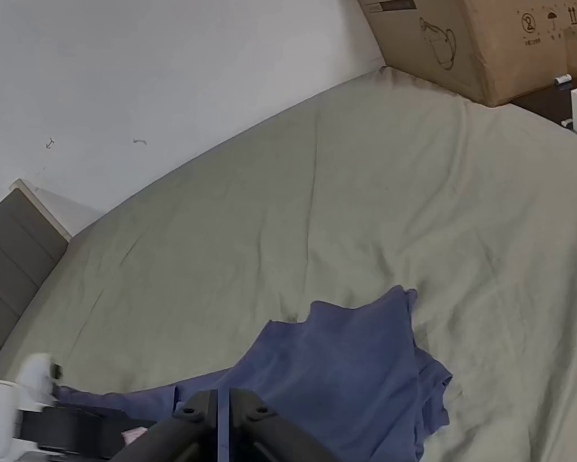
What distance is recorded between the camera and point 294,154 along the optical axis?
2.361 feet

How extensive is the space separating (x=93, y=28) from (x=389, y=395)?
125.8 centimetres

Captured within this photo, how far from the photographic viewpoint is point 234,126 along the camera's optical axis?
1106mm

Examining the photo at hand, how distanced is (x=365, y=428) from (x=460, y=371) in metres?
0.09

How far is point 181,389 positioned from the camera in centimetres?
32.2

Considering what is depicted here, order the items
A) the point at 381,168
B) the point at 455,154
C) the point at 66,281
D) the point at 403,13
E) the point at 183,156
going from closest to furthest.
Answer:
1. the point at 455,154
2. the point at 381,168
3. the point at 403,13
4. the point at 66,281
5. the point at 183,156

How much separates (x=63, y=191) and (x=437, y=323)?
141.4cm

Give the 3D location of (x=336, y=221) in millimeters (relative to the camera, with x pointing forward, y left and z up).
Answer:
(463, -70, 14)

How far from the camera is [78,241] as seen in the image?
110.2cm

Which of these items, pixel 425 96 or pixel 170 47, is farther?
pixel 170 47

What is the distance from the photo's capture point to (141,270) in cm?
62.1

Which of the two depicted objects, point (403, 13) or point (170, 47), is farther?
point (170, 47)

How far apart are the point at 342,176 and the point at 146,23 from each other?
2.841ft

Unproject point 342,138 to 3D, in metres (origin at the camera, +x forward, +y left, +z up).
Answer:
(0.680, -0.122, 0.199)

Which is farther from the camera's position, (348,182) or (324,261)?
(348,182)

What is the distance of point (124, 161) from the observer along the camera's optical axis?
1.11 metres

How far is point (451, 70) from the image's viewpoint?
61.9 cm

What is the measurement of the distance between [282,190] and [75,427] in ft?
1.70

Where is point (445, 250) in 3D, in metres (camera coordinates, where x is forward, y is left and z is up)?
(0.340, -0.178, -0.018)

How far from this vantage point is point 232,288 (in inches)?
17.48

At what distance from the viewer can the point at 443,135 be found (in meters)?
0.52

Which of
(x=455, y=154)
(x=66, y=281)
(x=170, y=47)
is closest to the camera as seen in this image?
(x=455, y=154)

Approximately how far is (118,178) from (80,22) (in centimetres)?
63.4
